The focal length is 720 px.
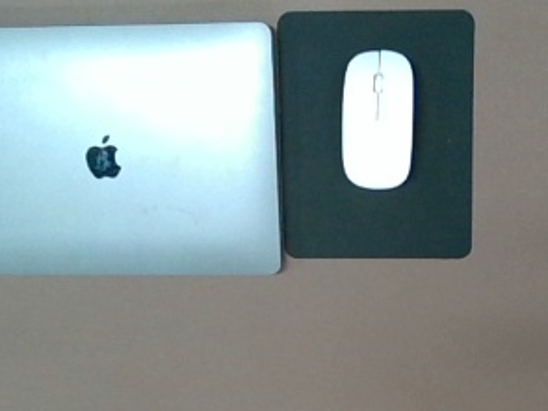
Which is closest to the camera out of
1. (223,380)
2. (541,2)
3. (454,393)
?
(541,2)

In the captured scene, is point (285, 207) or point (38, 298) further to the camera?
point (38, 298)

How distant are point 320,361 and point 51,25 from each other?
0.370 m

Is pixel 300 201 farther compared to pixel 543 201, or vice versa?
pixel 300 201

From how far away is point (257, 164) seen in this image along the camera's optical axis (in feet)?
2.072

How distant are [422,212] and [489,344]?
13.3cm

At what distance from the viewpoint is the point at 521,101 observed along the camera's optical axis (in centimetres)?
59.0

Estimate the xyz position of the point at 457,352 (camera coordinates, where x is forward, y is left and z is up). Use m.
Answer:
(0.621, -0.163, -0.131)

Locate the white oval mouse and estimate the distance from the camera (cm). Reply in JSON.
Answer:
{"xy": [381, 119], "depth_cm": 60.7}

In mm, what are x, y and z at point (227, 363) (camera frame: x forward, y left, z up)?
(666, 41, -144)

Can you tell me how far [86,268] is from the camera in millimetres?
679

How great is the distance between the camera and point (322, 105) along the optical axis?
0.625 m

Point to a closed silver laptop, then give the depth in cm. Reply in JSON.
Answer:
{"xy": [93, 149], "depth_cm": 66.2}

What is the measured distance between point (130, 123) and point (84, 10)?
10.2 cm

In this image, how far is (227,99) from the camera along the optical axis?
2.069 ft

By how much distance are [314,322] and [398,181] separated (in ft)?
0.484

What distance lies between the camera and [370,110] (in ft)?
1.997

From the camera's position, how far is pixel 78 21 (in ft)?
2.169

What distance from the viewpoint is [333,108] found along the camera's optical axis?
2.044 feet
